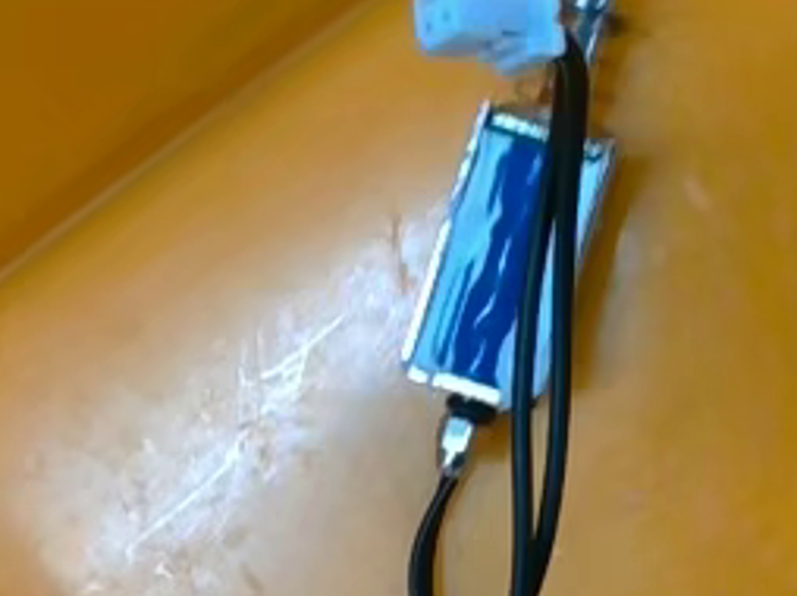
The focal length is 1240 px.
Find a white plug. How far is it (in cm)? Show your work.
Position in the image: (513, 26)
Opposite edges: (417, 11), (563, 31)
Apparent size = √((563 - 417)² + (31 - 11)²) = 147 px
Physical size ≈ 1.6 cm
Depth = focal length · physical size / apparent size = 1240 · 1.6 / 147 = 13.5 cm
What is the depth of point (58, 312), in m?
0.156
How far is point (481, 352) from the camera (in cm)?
13.3
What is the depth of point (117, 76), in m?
0.133
